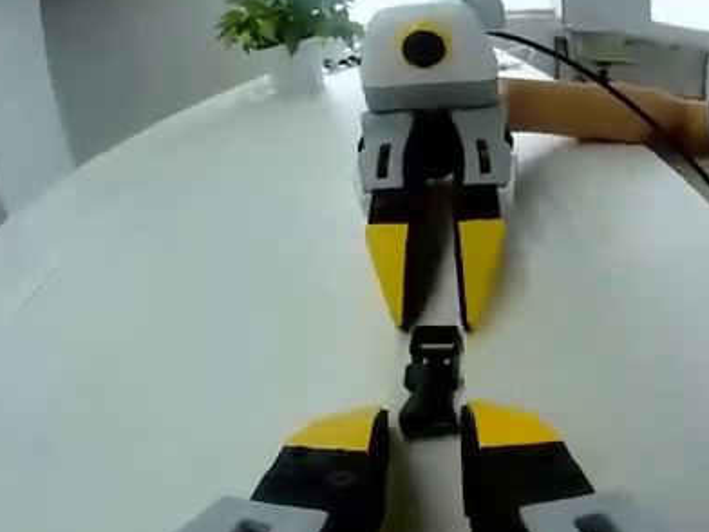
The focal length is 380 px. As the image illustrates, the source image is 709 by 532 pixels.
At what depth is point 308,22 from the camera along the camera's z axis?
78.4 cm

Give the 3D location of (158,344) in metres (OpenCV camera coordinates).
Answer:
(-0.111, 0.045, 0.192)

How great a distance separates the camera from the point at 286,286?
21.4 cm

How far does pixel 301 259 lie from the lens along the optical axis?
235 mm

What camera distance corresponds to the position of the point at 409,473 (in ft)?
0.37

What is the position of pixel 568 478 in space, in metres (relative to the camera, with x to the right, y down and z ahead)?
(0.042, 0.046, 0.062)

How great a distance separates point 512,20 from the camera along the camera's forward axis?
5.623 ft

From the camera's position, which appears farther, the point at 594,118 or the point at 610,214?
the point at 594,118

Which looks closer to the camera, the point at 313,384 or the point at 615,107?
the point at 313,384

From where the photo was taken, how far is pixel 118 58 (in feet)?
7.56

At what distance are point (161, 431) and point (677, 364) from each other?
0.22 meters

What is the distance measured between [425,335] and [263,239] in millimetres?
156

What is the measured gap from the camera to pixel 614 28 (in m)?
1.53

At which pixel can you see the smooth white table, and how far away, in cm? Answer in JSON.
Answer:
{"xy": [141, 319], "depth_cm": 21.5}

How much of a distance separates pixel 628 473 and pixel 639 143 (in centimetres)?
32.8

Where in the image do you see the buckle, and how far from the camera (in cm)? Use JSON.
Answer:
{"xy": [431, 380], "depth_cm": 13.2}

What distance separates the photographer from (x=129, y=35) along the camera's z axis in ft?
7.22

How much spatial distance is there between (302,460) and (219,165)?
445 millimetres

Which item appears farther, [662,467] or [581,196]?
[581,196]
